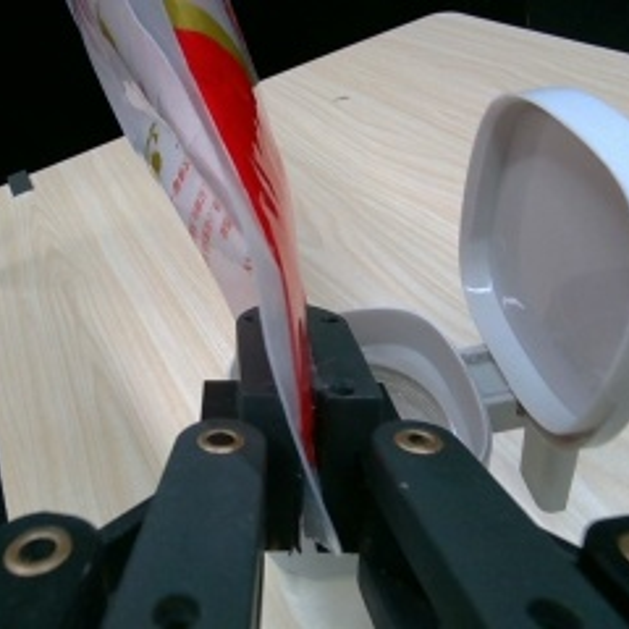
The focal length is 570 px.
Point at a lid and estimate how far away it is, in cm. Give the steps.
Pixel: (583, 224)
Edge pixels: (583, 93), (583, 441)
Apparent size = 441 - 93 = 348 px
Physical size ≈ 7.8 cm
Distance = focal length · physical size / apparent size = 570 · 7.8 / 348 = 12.8 cm
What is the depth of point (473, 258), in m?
0.18
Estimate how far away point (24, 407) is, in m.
0.34
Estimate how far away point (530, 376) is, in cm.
15.9
